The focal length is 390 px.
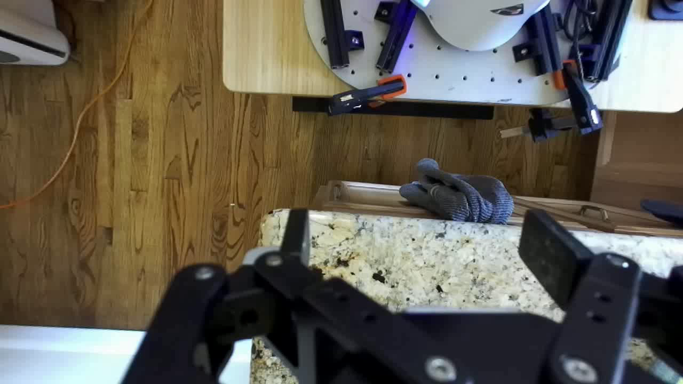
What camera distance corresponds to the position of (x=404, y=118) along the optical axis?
4.619 feet

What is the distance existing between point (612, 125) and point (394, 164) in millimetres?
708

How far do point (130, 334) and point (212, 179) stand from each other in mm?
677

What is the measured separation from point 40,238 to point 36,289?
205 millimetres

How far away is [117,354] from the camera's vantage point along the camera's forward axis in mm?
1403

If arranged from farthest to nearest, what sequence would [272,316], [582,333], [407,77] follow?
[407,77] → [272,316] → [582,333]

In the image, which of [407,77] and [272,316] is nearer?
[272,316]

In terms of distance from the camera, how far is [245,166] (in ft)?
4.700

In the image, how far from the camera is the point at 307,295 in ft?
0.302

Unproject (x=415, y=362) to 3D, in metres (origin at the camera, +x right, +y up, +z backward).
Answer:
(0.013, -0.030, -0.070)

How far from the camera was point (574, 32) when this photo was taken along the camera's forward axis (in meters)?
0.528

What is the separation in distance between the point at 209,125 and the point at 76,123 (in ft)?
1.557

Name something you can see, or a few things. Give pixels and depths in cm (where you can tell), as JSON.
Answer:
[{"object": "floor", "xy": [133, 160], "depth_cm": 142.8}, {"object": "wooden table", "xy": [266, 48], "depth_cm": 56.1}, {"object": "towel", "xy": [463, 198], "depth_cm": 60.7}, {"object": "orange cable", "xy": [85, 111]}]

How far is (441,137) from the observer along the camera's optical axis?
142.1 centimetres

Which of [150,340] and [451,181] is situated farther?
[451,181]

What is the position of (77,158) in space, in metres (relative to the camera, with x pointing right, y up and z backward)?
(-0.971, 0.128, -1.423)

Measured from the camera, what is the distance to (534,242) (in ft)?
0.493

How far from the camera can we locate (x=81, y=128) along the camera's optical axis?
140.8 centimetres
